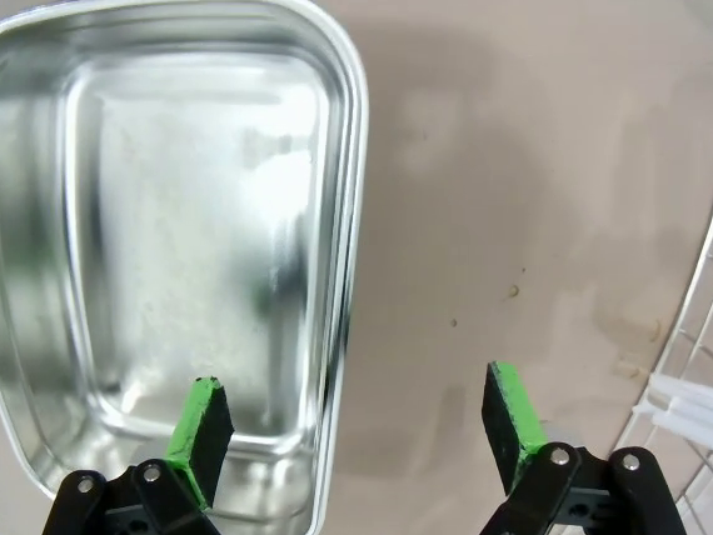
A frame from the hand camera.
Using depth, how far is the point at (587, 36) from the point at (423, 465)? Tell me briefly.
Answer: roughly 19.7 cm
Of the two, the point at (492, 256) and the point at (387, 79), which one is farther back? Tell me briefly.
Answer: The more distant is the point at (492, 256).
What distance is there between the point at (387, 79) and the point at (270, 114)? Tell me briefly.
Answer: I get 4.1 cm.
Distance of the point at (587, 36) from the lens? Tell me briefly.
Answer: Roughly 13.6 cm.
